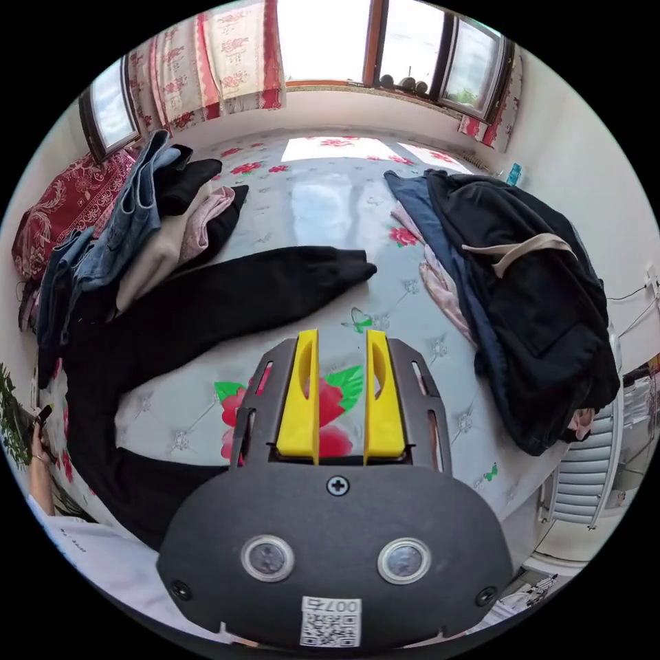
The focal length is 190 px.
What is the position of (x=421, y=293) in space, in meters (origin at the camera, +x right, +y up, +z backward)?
(0.181, 0.089, -0.353)

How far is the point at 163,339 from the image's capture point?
297 millimetres

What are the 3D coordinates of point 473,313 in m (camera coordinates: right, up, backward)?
(0.258, 0.044, -0.293)

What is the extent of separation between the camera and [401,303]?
1.122 ft

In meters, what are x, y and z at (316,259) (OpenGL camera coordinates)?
(-0.028, 0.154, -0.361)

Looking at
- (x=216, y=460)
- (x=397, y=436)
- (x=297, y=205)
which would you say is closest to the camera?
(x=397, y=436)

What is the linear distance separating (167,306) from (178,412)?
22.7 centimetres

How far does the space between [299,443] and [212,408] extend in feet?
0.912

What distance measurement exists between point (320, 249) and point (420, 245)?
24.7 cm

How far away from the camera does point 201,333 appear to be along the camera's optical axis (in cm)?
30.4

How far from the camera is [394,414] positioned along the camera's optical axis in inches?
2.70

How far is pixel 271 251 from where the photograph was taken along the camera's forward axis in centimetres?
36.8

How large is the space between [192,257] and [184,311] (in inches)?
4.35

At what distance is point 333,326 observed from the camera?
319 mm

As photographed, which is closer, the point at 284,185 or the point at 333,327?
the point at 333,327

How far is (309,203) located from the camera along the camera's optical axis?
46.3 cm

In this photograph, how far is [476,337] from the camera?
296mm

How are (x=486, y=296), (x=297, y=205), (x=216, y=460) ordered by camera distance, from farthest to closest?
(x=297, y=205), (x=486, y=296), (x=216, y=460)

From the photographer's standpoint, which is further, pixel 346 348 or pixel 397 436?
pixel 346 348

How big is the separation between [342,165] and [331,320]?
711mm

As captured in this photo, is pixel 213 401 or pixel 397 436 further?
pixel 213 401

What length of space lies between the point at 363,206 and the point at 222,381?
21.37 inches

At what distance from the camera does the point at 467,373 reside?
11.54 inches
